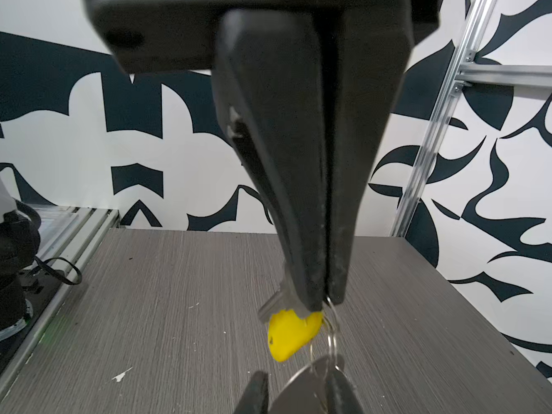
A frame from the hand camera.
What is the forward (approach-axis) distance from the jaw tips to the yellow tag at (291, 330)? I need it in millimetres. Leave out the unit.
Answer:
24
